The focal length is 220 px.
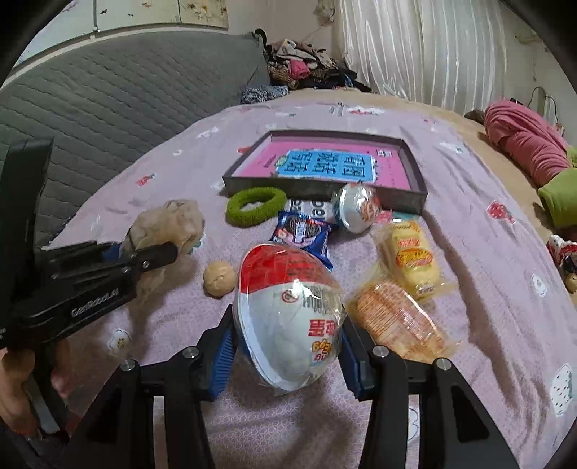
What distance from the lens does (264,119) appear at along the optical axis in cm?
61.6

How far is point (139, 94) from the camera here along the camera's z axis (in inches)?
20.40

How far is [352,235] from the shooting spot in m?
0.237

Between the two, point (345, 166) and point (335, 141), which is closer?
point (345, 166)

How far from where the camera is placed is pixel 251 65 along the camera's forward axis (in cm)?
112.1

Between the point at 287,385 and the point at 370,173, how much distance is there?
35.3 cm

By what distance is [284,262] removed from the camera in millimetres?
93

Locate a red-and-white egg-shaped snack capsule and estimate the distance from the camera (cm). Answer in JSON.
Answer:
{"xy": [288, 310], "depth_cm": 8.2}

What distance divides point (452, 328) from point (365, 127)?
54.2 centimetres

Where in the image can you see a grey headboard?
(108, 97)

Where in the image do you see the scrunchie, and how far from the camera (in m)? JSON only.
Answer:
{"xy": [169, 226], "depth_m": 0.164}

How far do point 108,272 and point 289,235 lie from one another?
162 millimetres

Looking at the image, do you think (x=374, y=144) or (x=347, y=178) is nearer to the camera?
(x=347, y=178)

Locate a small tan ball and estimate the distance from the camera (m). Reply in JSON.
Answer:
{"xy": [219, 279], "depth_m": 0.195}

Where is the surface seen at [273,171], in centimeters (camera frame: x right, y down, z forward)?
(-2.3, -14.4, 37.5)

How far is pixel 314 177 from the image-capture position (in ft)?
1.129

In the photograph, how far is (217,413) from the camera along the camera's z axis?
0.119 m

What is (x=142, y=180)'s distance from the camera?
16.13 inches

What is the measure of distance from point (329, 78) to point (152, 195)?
1.851 m

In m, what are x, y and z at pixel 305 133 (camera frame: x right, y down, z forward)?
(0.043, -0.267, 0.447)

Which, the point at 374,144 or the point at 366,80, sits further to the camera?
the point at 366,80
